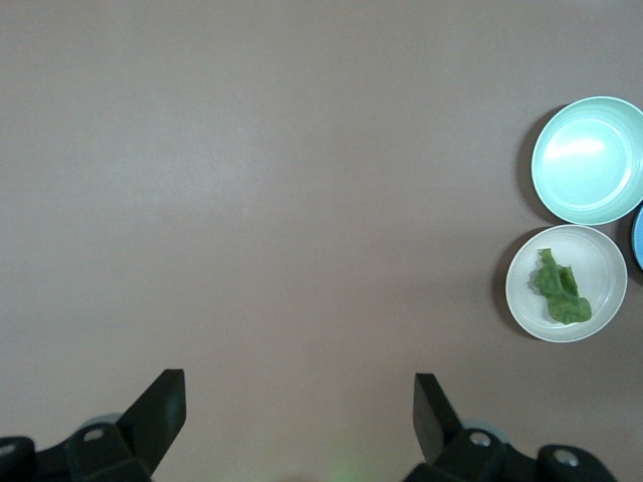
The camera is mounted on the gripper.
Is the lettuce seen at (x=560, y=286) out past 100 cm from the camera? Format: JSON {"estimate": false}
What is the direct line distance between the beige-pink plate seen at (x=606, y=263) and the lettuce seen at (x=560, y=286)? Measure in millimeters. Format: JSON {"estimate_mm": 99}
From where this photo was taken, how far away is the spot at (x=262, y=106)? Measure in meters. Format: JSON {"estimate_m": 0.616}
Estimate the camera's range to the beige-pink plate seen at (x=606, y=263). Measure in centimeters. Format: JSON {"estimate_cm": 63.5}
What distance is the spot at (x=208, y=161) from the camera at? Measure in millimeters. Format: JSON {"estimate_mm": 629}
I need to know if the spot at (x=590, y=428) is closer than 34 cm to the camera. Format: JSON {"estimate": false}
